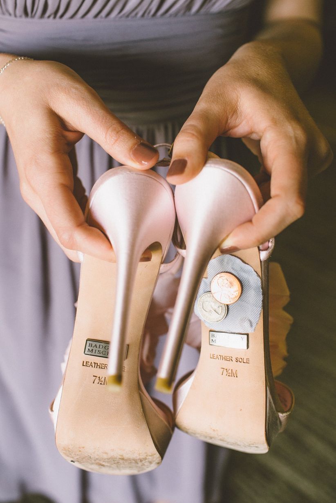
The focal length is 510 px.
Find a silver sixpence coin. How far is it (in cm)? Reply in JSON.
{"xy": [211, 308], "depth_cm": 30.5}
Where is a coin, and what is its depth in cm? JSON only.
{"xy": [225, 287], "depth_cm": 30.2}
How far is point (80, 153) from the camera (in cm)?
37.0
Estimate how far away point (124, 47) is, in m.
0.337
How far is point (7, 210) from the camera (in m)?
0.374
